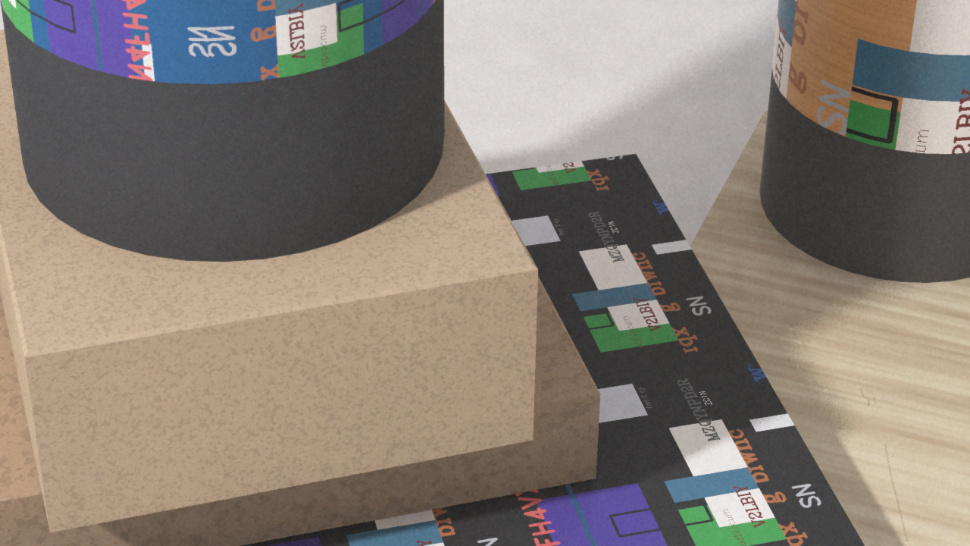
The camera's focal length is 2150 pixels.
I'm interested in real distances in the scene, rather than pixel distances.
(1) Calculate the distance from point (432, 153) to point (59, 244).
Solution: 77 mm
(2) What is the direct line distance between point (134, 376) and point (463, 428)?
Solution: 70 mm
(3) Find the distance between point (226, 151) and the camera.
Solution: 402 mm
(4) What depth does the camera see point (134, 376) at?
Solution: 403 mm
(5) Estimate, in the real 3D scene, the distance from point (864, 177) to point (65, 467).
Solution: 232 mm
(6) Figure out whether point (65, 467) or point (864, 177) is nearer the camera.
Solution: point (65, 467)
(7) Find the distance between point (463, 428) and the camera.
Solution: 435 mm
